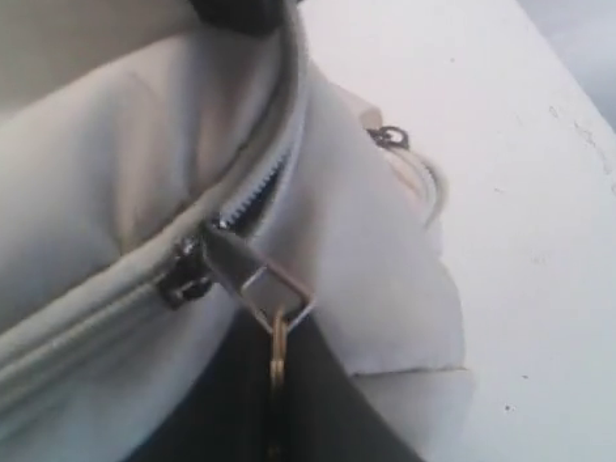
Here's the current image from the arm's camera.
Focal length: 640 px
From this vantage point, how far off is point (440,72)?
43.6 centimetres
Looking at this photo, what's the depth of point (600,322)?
39.5 centimetres
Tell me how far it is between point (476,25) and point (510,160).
11.1 centimetres
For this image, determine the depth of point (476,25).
46.5 centimetres
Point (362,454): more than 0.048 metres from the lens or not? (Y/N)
Y
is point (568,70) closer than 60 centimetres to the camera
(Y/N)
Y
